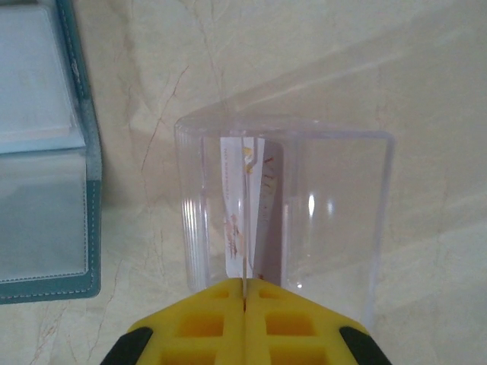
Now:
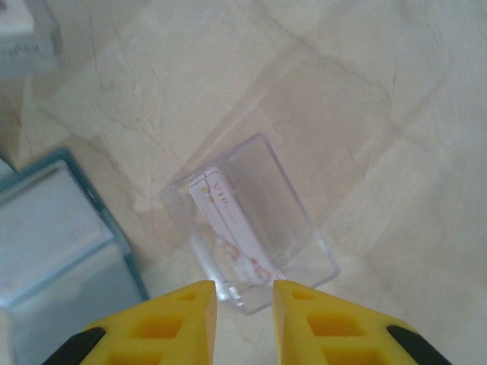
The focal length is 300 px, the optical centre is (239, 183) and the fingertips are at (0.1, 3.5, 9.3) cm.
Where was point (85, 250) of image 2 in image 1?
[36, 145]
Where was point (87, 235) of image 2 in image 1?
[46, 125]
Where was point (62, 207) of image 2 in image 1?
[24, 66]
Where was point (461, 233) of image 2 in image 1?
out of view
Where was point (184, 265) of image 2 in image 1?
[162, 223]
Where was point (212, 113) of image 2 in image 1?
[308, 43]
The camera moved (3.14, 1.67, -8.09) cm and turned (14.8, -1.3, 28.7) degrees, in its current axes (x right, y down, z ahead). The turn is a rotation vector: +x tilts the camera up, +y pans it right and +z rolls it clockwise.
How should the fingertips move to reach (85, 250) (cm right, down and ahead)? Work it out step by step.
In image 1: (36, 145)
Lens distortion: small
Without the rotation = (36, 145) rotated by (-14.8, 1.3, -28.7) degrees = (63, 324)
Disparity in y = 324 − 250 = 74 px
Pixels from centre = 324 − 183 = 141 px
Depth = (focal length × move down − pixels from centre × move ahead) / disparity = (300 × 1.67 − 141 × (-8.09)) / 74 = (501 − (-1140.69)) / 74 = 1641.69 / 74 = 22.2 cm
Right of the camera = (x − centre x) × depth / focal length = (85 − 239) × 22.2 / 300 = -11.4 cm
Down from the camera = (y − centre y) × depth / focal length = (250 − 183) × 22.2 / 300 = 5.0 cm
Offset = (right, down, depth) − fingertips = (-11.4, 5.0, 22.2) − (0.1, 3.5, 9.3) = (-11.5, 1.5, 12.9) cm
Is that point where the fingertips would close? no
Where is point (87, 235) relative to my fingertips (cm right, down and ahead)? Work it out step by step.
In image 1: (46, 125)
Lens distortion: small
Without the rotation = (46, 125) rotated by (-14.8, 1.3, -28.7) degrees = (66, 299)
Disparity in y = 299 − 235 = 64 px
Pixels from centre = 299 − 183 = 116 px
Depth = (focal length × move down − pixels from centre × move ahead) / disparity = (300 × 1.67 − 116 × (-8.09)) / 64 = (501 − (-938.44)) / 64 = 1439.44 / 64 = 22.5 cm
Right of the camera ≈ -11.6 cm
Down from the camera ≈ 3.9 cm
Offset = (right, down, depth) − fingertips = (-11.6, 3.9, 22.5) − (0.1, 3.5, 9.3) = (-11.7, 0.4, 13.2) cm
Is that point where the fingertips would close? no
